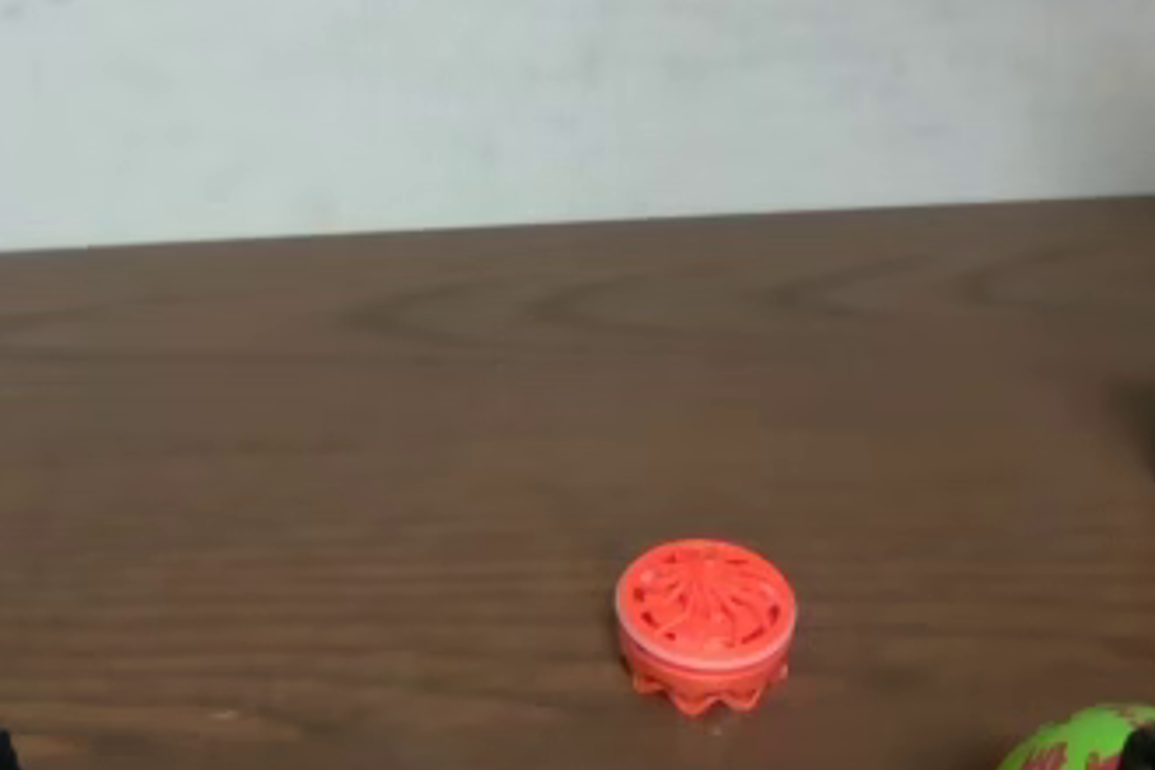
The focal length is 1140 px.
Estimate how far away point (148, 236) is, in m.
0.612
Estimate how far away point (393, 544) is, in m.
0.393
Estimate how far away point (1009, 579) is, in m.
0.371
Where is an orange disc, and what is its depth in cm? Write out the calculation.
Pixel: (701, 596)
Opposite edges: (621, 626), (792, 626)
Span in pixels = 792 - 621 = 171 px
Real span: about 4.9 cm
Distance from the camera = focal length * real span / span in pixels = 1140 * 4.9 / 171 = 32.7 cm
